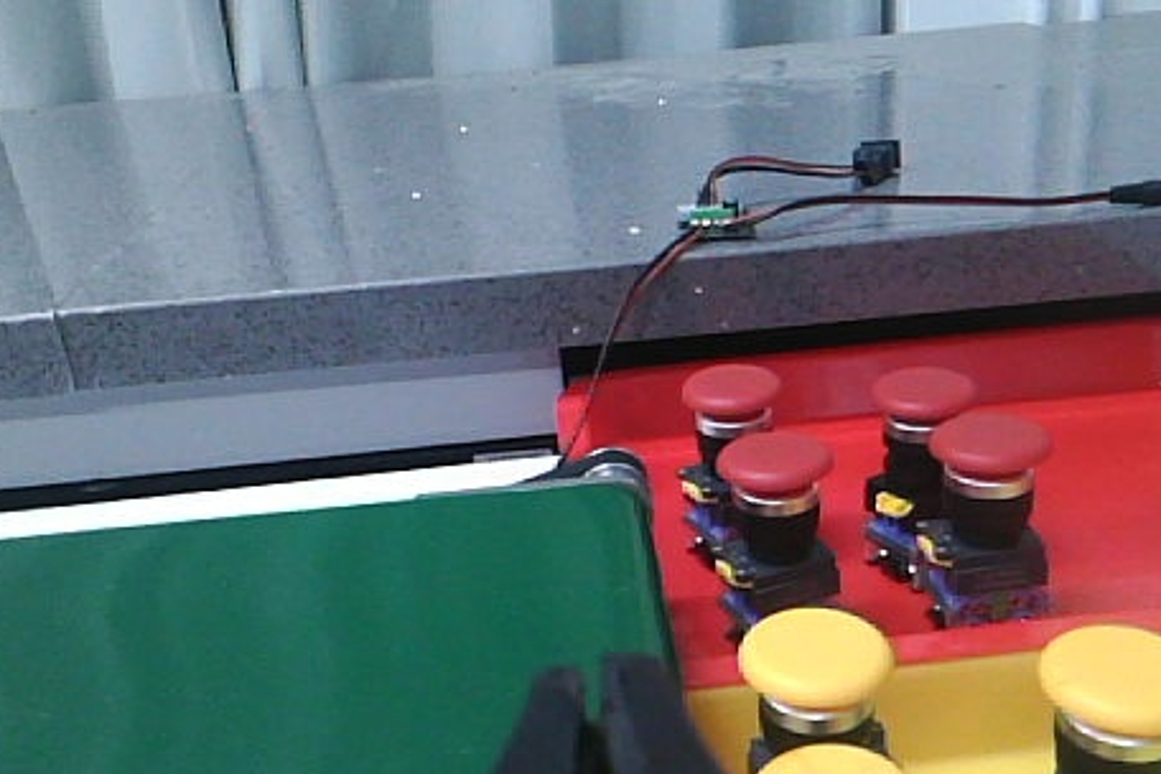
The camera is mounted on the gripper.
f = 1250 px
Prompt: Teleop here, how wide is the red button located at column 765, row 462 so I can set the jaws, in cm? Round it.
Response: 4 cm

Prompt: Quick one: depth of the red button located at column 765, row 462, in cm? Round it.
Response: 41 cm

